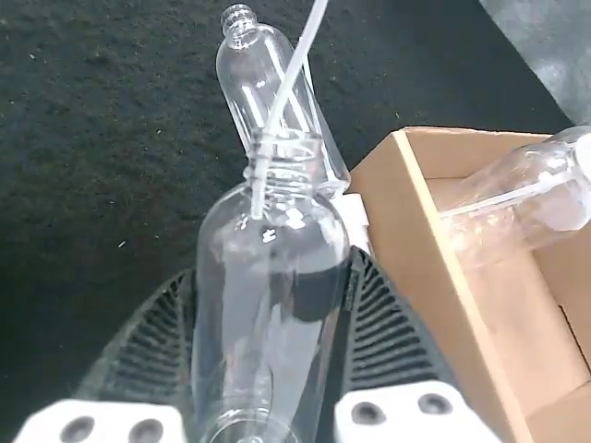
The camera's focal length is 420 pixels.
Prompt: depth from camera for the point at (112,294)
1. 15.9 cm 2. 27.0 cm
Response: 1

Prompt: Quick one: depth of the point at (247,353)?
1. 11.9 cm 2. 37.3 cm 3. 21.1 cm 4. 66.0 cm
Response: 1

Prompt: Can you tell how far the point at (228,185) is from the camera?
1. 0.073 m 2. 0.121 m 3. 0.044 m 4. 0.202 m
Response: 4

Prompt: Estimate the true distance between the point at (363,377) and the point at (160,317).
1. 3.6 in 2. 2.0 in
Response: 2

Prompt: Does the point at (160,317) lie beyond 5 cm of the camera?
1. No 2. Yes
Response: 2

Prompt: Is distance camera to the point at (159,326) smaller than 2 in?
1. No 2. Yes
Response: 1

